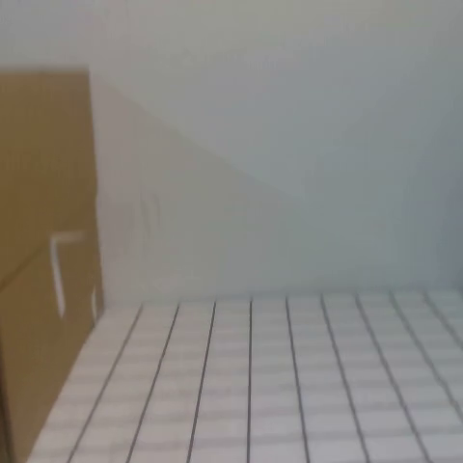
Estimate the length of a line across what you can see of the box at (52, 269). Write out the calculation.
Real span ≈ 32.6 cm
Edge pixels: (52, 71), (52, 408)
Span in the image = 408 - 71 = 337 px
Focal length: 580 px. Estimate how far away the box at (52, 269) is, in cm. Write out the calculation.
Distance = focal length * real span / span in the image = 580 * 32.6 / 337 = 56.1 cm
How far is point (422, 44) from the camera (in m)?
0.75
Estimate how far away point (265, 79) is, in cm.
74.6
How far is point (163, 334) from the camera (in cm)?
68.4
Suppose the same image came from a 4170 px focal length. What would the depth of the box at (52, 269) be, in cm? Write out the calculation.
Distance = focal length * real span / span in the image = 4170 * 32.6 / 337 = 403.4 cm
